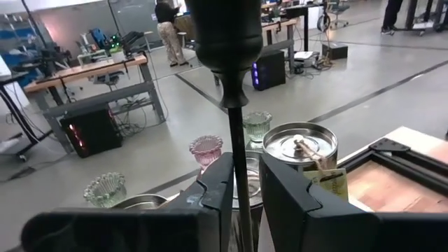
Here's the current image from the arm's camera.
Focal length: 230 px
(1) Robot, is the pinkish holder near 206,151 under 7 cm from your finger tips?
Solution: nope
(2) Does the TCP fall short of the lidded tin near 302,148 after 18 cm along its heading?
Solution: nope
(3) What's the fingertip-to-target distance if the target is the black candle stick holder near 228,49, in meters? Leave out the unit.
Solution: 0.056
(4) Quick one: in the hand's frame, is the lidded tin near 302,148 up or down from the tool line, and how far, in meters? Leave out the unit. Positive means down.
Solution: 0.045
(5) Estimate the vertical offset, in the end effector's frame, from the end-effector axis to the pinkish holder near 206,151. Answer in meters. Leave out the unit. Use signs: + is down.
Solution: 0.058
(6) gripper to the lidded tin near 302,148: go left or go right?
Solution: right
